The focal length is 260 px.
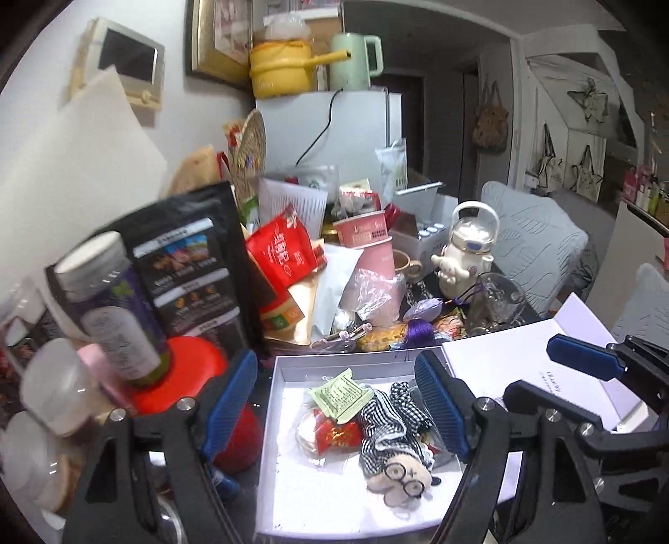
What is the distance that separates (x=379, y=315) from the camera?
1.077 ft

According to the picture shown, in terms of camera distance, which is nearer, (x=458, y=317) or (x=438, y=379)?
(x=438, y=379)

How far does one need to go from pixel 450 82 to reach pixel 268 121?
2928 millimetres

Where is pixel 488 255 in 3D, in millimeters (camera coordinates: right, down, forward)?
(285, -49, 407)

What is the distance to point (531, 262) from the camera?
1.655 feet

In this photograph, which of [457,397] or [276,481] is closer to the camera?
[457,397]

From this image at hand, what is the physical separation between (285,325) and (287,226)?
7.60 inches

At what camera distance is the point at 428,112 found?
9.430ft

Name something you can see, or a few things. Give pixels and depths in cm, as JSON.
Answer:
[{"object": "green packet", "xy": [341, 396], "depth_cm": 26.3}, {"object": "red pouch", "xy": [339, 433], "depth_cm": 23.8}, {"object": "lilac sachet", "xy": [422, 310], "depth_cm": 35.7}, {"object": "white box", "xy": [276, 402], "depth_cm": 28.7}]

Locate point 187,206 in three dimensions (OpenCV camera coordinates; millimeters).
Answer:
(-142, -75, 215)

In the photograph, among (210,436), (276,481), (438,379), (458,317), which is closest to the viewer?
(210,436)

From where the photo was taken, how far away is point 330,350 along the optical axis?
327 mm

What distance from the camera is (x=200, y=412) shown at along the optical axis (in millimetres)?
69

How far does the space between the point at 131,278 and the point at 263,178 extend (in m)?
0.36

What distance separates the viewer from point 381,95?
27.58 inches

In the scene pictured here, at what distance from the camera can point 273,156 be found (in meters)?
0.82

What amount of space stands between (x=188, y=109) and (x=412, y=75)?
140.21 inches

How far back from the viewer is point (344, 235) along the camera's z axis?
1.264 ft
